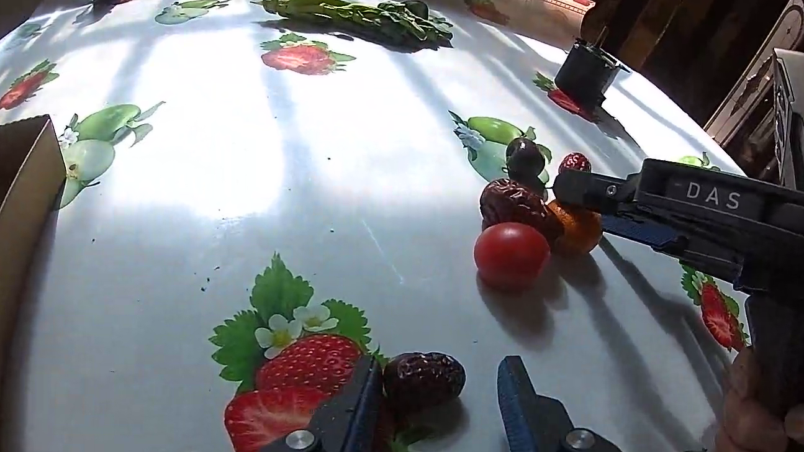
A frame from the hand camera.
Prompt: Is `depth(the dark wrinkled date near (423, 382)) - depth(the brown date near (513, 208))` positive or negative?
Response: negative

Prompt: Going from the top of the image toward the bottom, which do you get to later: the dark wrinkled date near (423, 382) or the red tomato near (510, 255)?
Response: the dark wrinkled date

